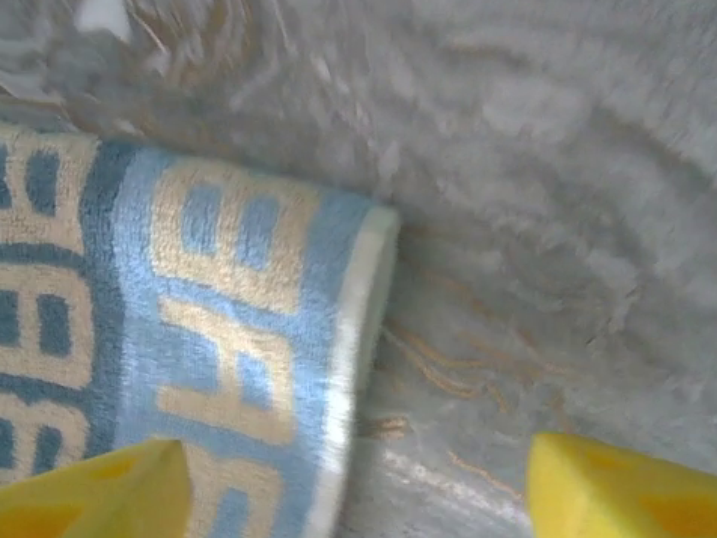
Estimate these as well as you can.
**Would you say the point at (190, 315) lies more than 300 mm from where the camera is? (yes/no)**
No

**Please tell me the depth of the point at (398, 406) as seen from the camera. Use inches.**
~6.2 in

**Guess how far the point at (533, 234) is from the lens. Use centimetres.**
~14.1 cm

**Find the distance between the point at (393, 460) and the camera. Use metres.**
~0.159 m

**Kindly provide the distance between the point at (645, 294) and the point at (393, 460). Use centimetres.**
~7.6 cm

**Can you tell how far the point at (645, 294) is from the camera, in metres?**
~0.135 m

